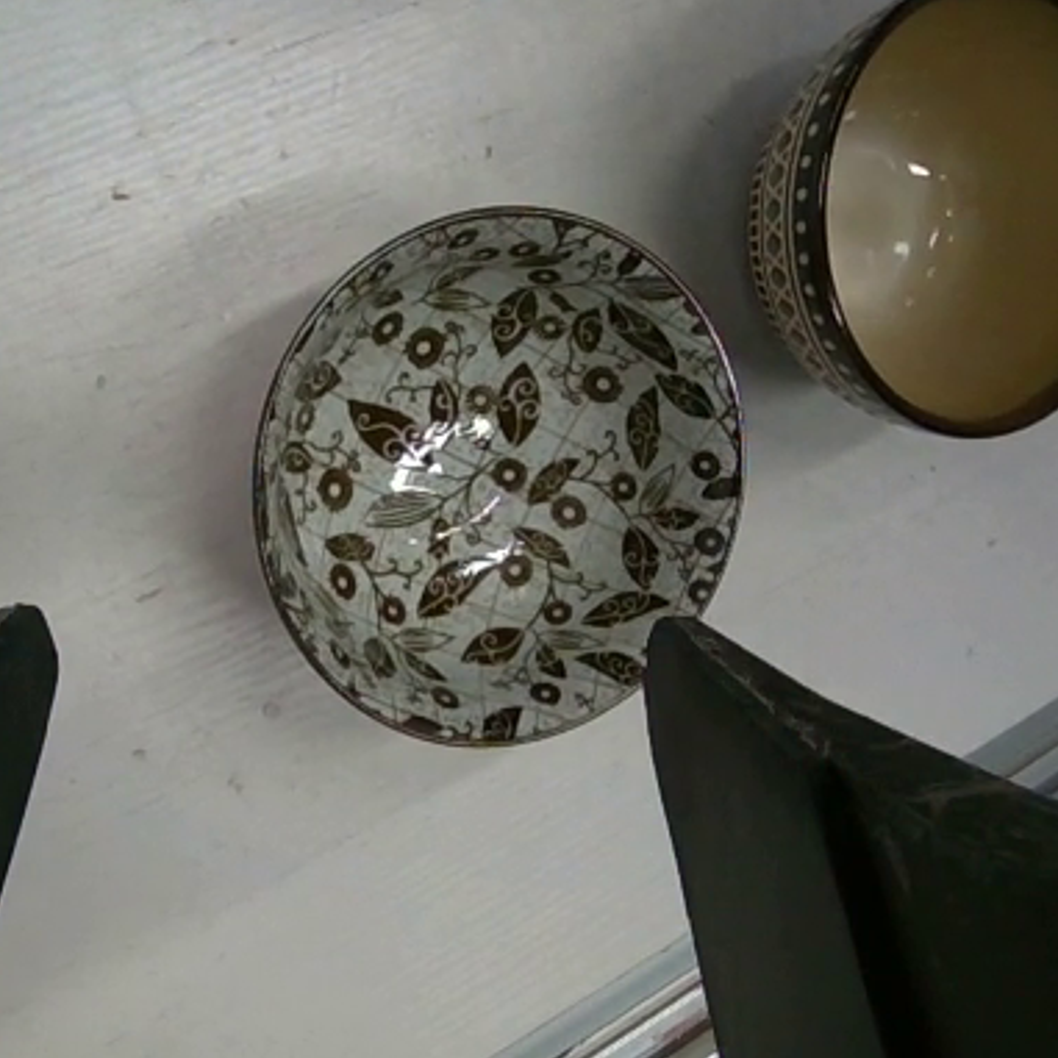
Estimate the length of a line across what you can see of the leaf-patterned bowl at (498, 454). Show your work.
True size ~ 11.5 cm
Opposite edges: (498, 209), (498, 742)
Size in the image = 742 - 209 = 533 px
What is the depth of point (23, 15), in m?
0.24
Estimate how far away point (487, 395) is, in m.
0.28
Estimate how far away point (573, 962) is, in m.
0.33
